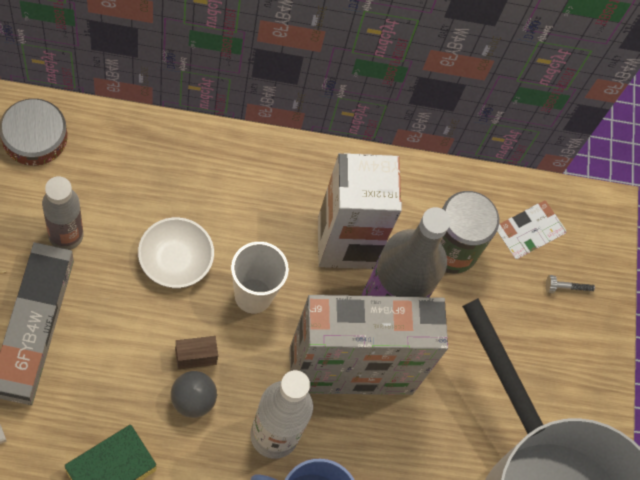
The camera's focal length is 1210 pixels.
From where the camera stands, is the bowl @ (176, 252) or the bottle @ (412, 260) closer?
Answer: The bottle
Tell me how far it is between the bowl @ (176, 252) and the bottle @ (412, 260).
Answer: 35 centimeters
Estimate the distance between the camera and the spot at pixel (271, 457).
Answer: 147 centimeters
